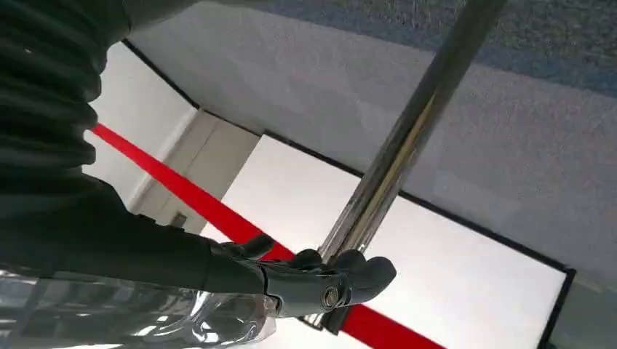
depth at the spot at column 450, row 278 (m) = 2.38
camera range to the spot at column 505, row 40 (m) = 0.86
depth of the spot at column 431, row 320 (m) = 2.37
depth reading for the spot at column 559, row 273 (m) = 2.20
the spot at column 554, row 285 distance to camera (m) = 2.20
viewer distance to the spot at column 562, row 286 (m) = 2.20
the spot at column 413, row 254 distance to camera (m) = 2.47
